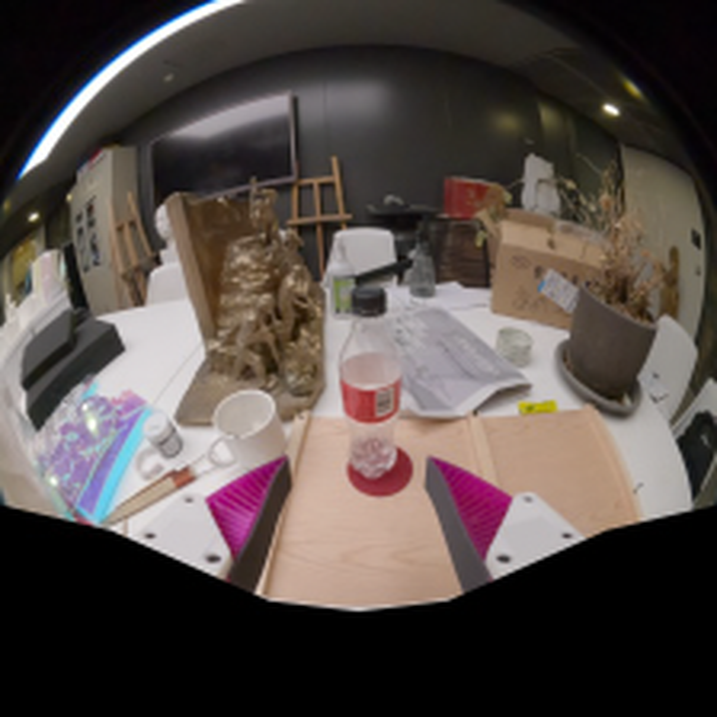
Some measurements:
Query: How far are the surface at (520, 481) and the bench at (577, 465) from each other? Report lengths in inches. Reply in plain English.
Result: Straight line: 4.6 in.
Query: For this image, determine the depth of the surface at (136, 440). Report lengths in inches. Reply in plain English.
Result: 14.5 in or so.
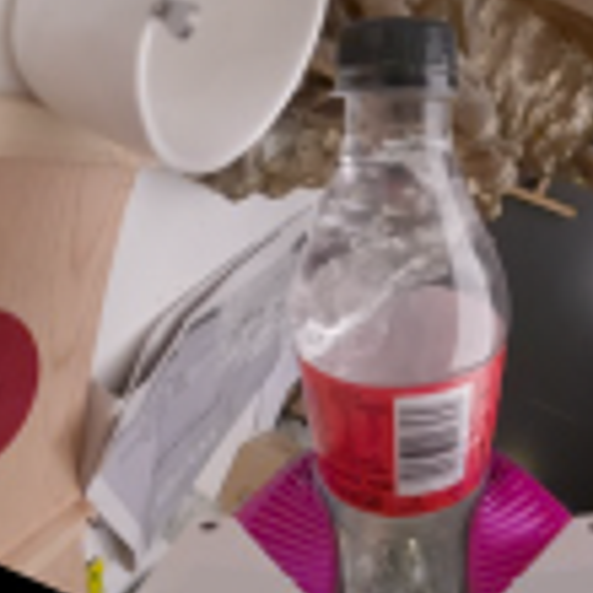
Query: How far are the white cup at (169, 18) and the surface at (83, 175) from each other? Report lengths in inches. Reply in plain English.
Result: Straight line: 5.5 in.
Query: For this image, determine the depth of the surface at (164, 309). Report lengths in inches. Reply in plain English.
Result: 13.5 in or so.
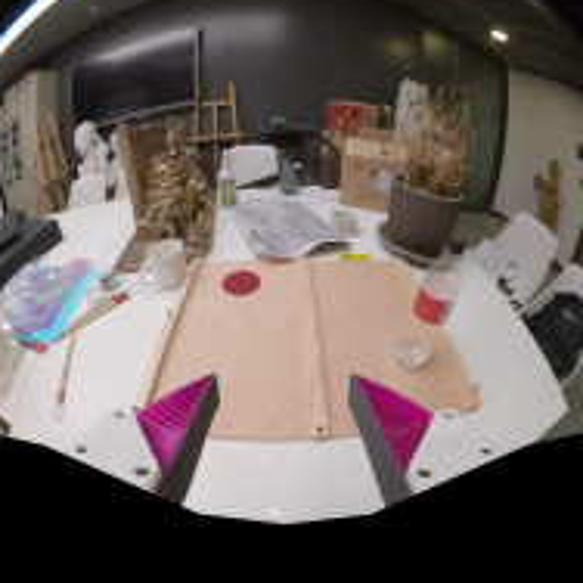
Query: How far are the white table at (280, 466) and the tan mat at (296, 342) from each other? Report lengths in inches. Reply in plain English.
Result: Straight line: 8.9 in.
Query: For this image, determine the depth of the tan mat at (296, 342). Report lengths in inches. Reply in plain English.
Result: 19.0 in or so.
